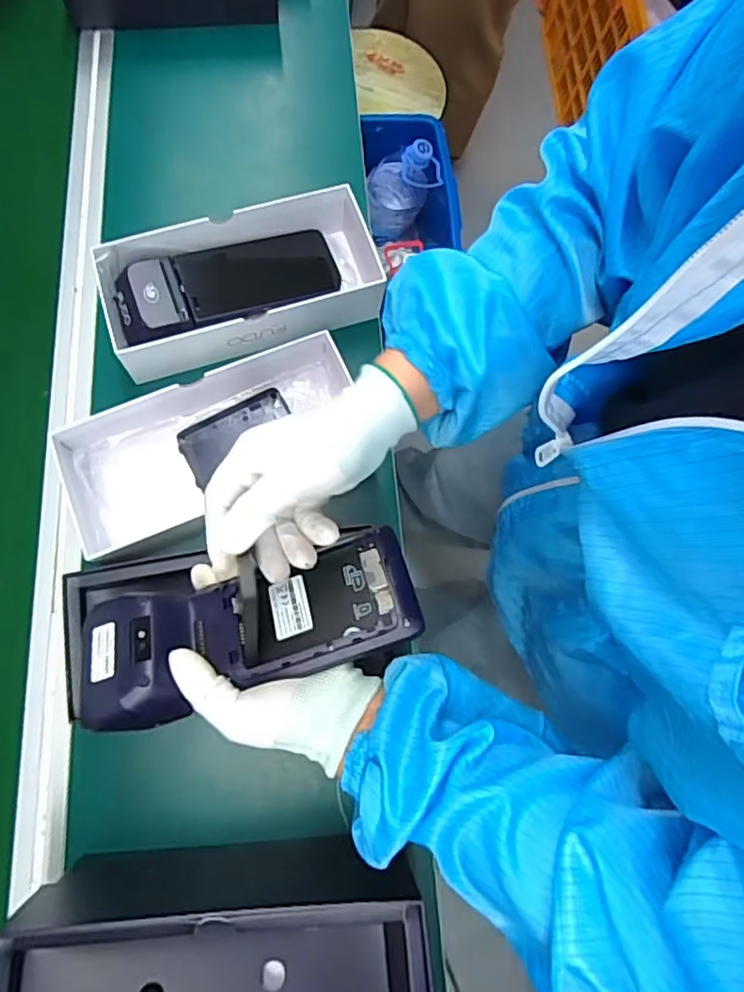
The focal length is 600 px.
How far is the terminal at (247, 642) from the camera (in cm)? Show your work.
Opposite edges: (66, 664), (412, 586)
Physical span ≈ 23.9 cm
Apparent span = √((412 - 66)² + (664 - 586)²) = 355 px
Distance = focal length × physical span / apparent span = 600 × 23.9 / 355 = 40.4 cm
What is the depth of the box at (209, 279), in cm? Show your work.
Opposite edges: (103, 319), (375, 242)
Physical span ≈ 29.0 cm
Apparent span = √((375 - 103)² + (319 - 242)²) = 283 px
Distance = focal length × physical span / apparent span = 600 × 29.0 / 283 = 61.5 cm
